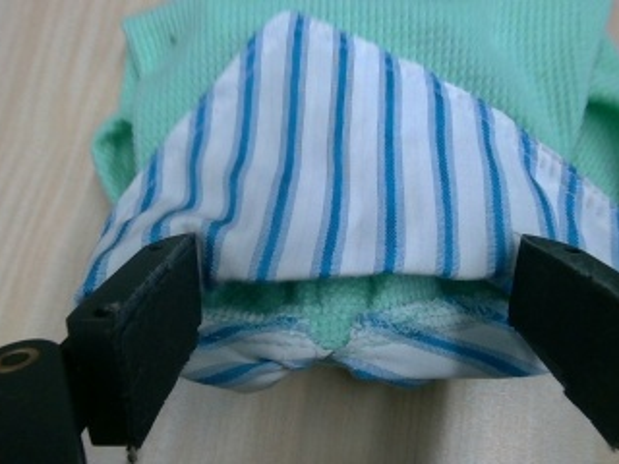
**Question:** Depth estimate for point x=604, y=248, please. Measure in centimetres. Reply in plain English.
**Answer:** I'd say 9.6 centimeters.

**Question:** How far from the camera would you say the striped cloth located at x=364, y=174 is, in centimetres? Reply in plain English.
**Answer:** It's 9.9 centimeters away.

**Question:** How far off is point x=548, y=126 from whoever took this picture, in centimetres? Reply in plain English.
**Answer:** Maybe 12.0 centimeters.

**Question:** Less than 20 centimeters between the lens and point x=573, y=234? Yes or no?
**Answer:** Yes

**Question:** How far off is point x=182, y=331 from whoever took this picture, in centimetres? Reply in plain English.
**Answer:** I'd estimate 8.3 centimeters.

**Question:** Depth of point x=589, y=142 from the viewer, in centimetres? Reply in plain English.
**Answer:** 13.5 centimeters.

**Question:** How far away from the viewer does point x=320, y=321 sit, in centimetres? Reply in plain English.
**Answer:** It's 9.6 centimeters away.

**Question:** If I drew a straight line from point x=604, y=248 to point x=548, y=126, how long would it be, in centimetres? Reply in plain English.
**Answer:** 4.2 centimeters

